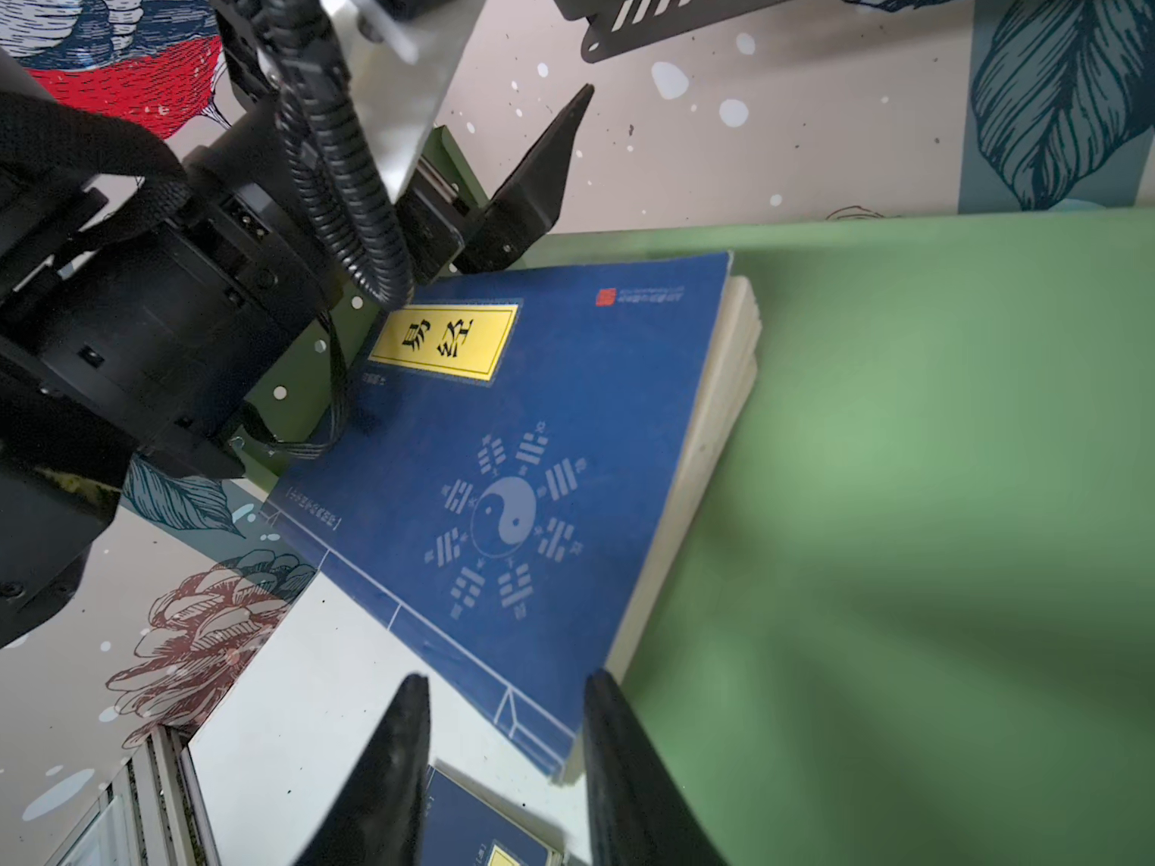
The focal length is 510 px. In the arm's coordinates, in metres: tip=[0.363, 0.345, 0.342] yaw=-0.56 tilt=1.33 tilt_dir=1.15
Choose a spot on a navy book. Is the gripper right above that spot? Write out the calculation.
Navy book: pixel (513, 461)
Spot straight below the gripper: (574, 748)
Gap right in the image ≈ -0.008 m
Gap up in the image ≈ 0.074 m
Image right, in the arm's axes = (cos(yaw), sin(yaw)) = (cos(-0.56), sin(-0.56)) = (0.847, -0.531)
Image up, in the arm's axes = (-sin(yaw), cos(yaw)) = (0.531, 0.847)
Move = gap right * image right + gap up * image up = -0.008 * (0.847, -0.531) + 0.074 * (0.531, 0.847) = (0.033, 0.067) m
Target = tip + move = (0.363, 0.345) + (0.033, 0.067) = (0.396, 0.412) m
Length of the move = sqrt(0.033^2 + 0.067^2) = 0.075 m
Lined up (within 0.02 m)? 0.075 >= 0.02, so no
